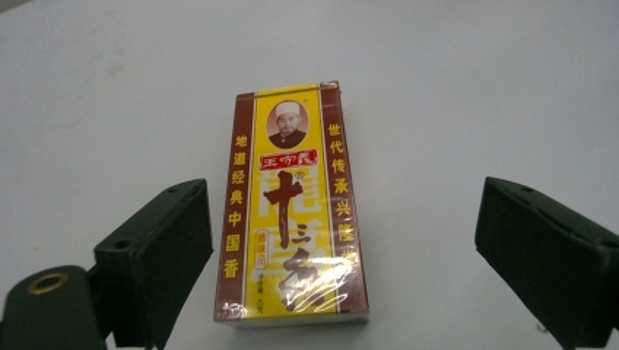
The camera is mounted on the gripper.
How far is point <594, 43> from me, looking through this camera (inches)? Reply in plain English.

The distance from the camera to point <594, 43> is 7.6 inches.

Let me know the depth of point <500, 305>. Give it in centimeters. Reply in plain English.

Point <500, 305> appears at a camera distance of 12.8 centimeters.

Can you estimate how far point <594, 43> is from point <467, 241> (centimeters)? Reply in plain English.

Straight-line distance, point <467, 241> to point <594, 43>: 16.0 centimeters.

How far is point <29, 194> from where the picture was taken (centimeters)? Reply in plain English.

From the viewpoint of this photo, point <29, 194> is 19.3 centimeters away.

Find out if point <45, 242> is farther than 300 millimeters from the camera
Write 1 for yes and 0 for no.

0

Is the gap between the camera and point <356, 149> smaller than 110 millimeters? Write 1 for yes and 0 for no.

0

